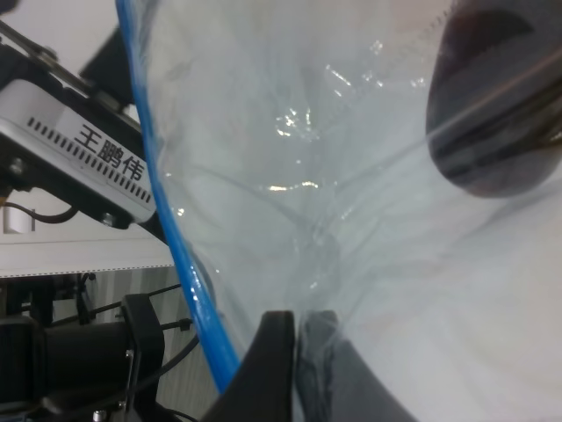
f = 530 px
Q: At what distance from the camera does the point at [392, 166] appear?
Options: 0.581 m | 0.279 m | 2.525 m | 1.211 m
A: 0.279 m
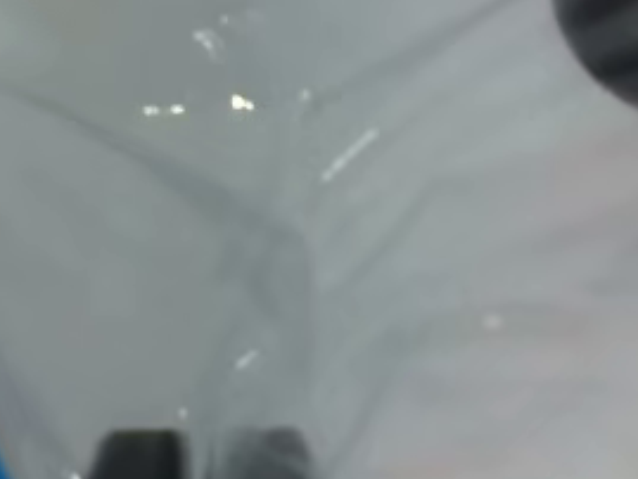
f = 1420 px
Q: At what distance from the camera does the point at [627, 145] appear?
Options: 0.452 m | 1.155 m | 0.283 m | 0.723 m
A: 0.283 m
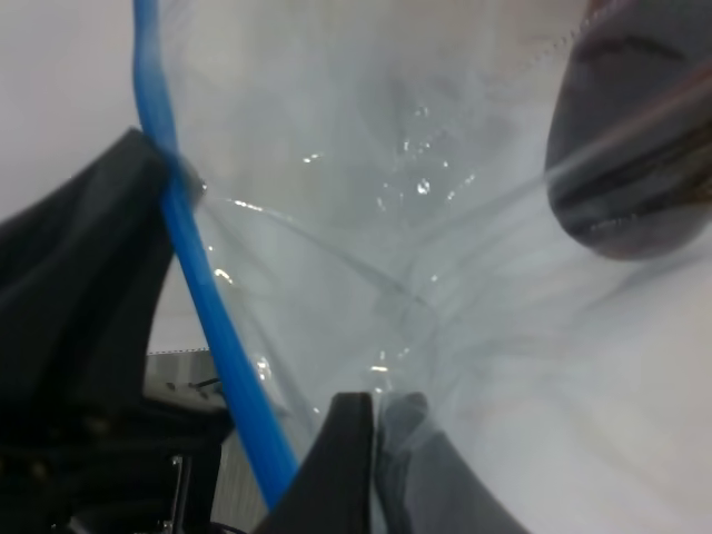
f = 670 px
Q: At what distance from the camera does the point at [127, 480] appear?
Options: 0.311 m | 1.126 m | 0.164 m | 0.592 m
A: 0.592 m
